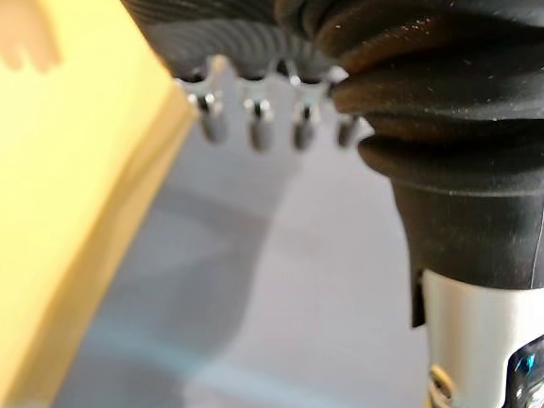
Range to pixel 390,135? [centimetres] A rough figure will do.
~6 cm
Estimate the distance that separates pixel 353,117 and pixel 60,42. [centimetres] A rough figure will do.
~17 cm
What's the range from the camera to pixel 405,188? [centimetres] A rough figure will do.
~6 cm
